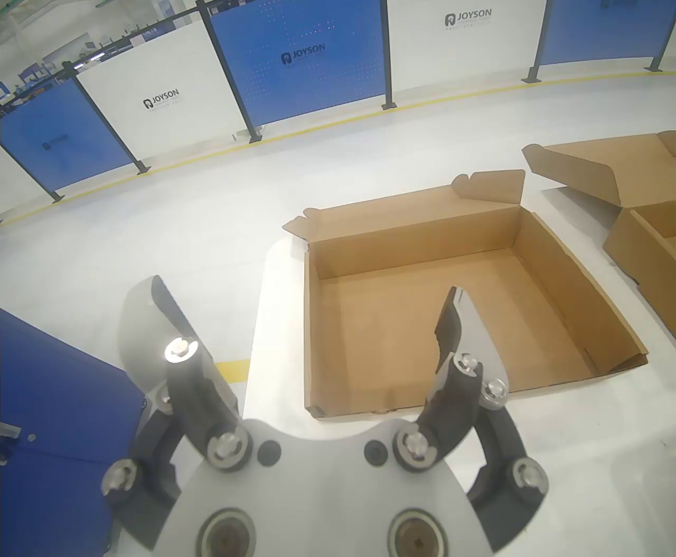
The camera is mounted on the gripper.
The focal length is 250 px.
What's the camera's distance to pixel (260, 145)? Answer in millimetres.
Approximately 2872 millimetres.
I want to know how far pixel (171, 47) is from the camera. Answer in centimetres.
Approximately 225.8 centimetres.
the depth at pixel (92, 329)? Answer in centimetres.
Approximately 156.6 centimetres.
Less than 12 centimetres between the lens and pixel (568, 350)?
No.
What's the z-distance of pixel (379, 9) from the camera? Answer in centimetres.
Approximately 204.9 centimetres.
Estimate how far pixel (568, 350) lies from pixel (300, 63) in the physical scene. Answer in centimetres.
Approximately 311.3 centimetres.
